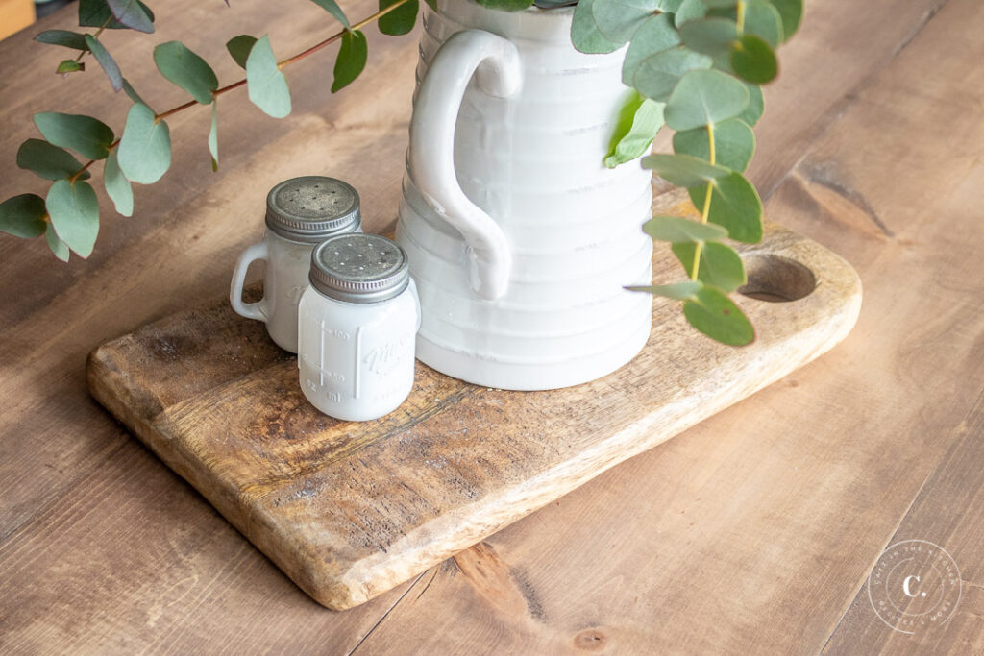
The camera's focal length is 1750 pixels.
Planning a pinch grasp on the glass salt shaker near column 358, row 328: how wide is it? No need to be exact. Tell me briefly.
Around 53 millimeters, I'd say.
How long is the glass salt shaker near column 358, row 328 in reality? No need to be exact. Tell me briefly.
Roughly 83 millimeters.
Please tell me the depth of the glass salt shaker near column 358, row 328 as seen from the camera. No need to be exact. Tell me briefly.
Roughly 772 millimeters.
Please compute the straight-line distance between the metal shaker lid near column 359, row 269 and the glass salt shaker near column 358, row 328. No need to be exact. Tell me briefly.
The distance is about 27 millimeters.
